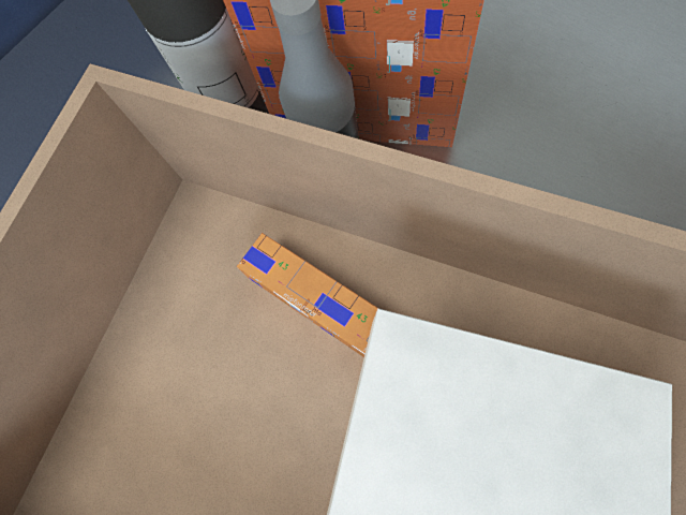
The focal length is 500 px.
viewer distance to the bottle @ [312, 71]: 14 inches.
point [341, 197] depth from viewpoint: 17 inches.
farther target (point [355, 408], point [301, 498]): Point [301, 498].
depth reading for point [120, 59]: 24 inches.
point [117, 382] z-depth: 19 inches.
distance from point [120, 59] to point [355, 408]: 21 inches.
dist point [117, 382] to the bottle @ [312, 71]: 14 inches.
